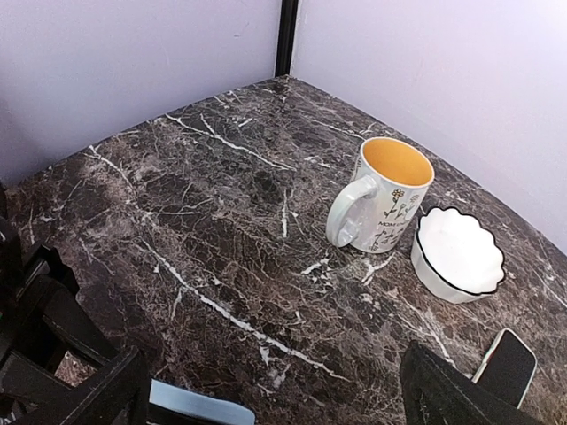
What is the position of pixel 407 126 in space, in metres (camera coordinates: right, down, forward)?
(0.283, -0.187, 0.594)

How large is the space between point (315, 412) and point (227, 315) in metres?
0.13

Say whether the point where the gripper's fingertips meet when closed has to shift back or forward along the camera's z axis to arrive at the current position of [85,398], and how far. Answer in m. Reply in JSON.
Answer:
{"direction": "back", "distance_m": 0.036}

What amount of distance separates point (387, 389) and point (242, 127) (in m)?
0.47

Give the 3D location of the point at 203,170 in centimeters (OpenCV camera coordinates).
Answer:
(-10.8, -6.4, 44.4)

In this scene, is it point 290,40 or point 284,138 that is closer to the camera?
point 284,138

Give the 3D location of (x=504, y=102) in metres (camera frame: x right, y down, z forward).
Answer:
(0.414, -0.200, 0.415)

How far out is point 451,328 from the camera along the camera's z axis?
30.0 cm

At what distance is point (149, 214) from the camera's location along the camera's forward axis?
376mm

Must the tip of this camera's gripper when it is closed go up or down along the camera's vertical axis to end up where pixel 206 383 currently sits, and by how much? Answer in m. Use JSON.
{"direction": "down", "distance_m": 0.106}

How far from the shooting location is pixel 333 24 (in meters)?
0.60

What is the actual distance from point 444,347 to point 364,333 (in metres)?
0.10

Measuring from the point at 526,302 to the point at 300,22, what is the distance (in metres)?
0.76

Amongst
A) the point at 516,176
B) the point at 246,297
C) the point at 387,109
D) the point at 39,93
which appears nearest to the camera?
the point at 246,297

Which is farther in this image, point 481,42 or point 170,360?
point 481,42

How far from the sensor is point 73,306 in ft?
0.41

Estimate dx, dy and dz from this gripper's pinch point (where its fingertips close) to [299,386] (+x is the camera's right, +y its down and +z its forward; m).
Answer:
(0.022, 0.110, 0.159)

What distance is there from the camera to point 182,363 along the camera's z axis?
10.12 inches

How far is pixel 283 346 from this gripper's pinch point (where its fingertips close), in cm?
20.2

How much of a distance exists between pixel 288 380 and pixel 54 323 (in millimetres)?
212

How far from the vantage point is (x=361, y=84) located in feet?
2.06

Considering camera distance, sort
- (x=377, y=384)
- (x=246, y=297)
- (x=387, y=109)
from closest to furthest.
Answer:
(x=377, y=384)
(x=246, y=297)
(x=387, y=109)

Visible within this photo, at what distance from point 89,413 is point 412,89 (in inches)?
26.11

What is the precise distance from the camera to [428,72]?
502 millimetres

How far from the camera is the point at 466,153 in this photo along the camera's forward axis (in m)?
0.52

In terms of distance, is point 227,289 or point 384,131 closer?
point 227,289

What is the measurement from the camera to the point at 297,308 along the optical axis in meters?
0.31
